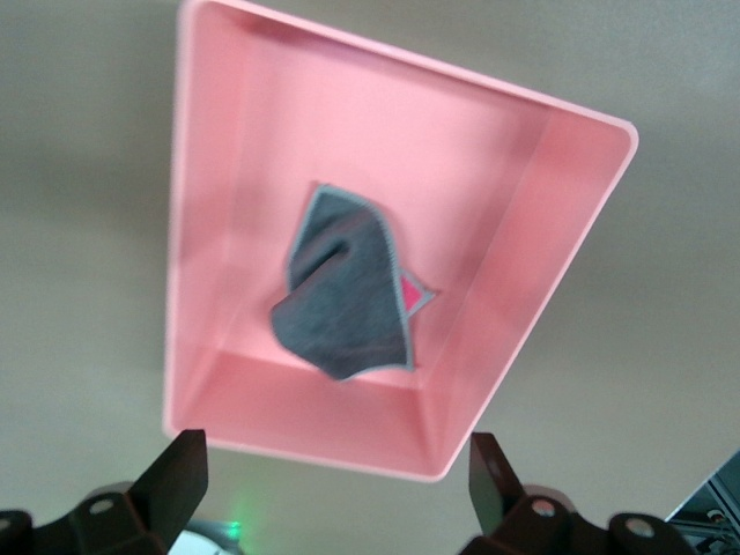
### How should I move — left/right, up/down — so the gripper aims at the bin at (231,174)?
Left by 9.6 centimeters; up by 11.9 centimeters.

